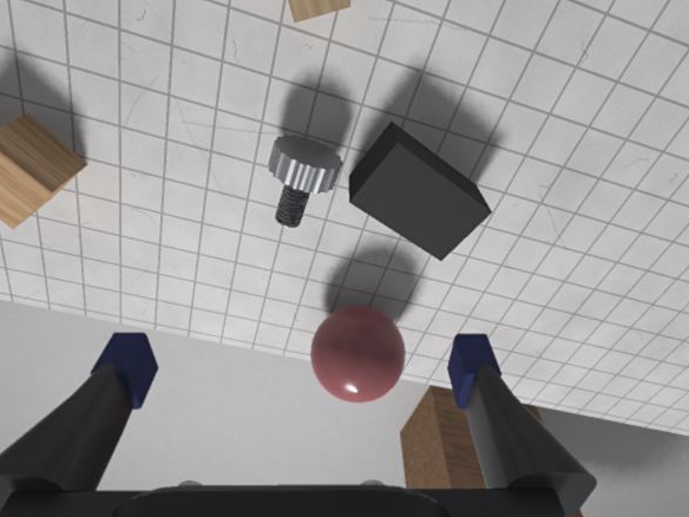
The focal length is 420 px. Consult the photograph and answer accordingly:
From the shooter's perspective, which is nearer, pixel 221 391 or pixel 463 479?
pixel 463 479

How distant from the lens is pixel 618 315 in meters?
0.323

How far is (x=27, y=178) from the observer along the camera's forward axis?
0.714ft

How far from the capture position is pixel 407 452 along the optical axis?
74.53 inches

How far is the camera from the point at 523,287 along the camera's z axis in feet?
1.007

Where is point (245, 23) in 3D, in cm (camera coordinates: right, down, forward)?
(-4.9, -11.7, 20.9)

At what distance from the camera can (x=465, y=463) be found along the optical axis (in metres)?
1.570

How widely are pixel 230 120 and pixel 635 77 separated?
220mm

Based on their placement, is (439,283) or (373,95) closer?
(373,95)

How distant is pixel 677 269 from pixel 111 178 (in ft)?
1.259

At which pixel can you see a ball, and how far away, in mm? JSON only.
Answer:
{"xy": [358, 354], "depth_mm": 266}

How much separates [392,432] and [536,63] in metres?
2.052

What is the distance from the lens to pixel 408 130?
0.240 metres

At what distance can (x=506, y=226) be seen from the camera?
27.7 centimetres

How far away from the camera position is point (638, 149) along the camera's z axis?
246 millimetres

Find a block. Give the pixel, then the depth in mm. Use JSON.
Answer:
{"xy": [417, 194], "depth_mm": 225}

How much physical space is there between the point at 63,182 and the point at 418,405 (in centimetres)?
187.4

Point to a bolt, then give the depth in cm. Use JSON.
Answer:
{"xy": [302, 172], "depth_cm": 21.5}

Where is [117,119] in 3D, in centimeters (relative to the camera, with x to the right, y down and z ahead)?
(-12.7, -7.8, 23.7)

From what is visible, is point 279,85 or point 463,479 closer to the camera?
point 279,85
